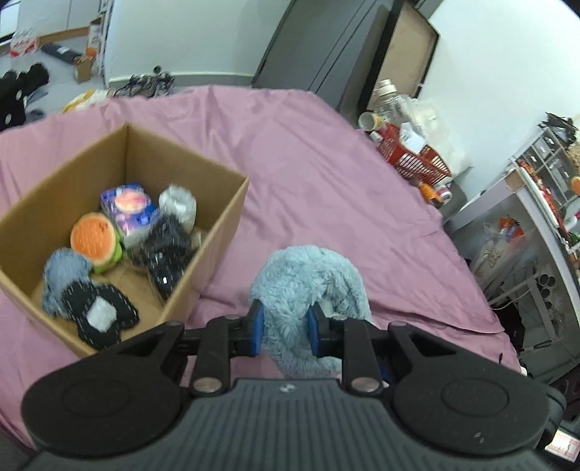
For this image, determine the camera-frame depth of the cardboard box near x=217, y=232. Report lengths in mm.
About 199 mm
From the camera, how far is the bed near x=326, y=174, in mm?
About 458 mm
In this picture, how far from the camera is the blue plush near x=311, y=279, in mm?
About 140 mm
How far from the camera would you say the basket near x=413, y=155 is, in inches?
About 22.3 in
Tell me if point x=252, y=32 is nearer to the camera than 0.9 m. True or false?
False
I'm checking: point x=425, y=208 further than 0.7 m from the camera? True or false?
False
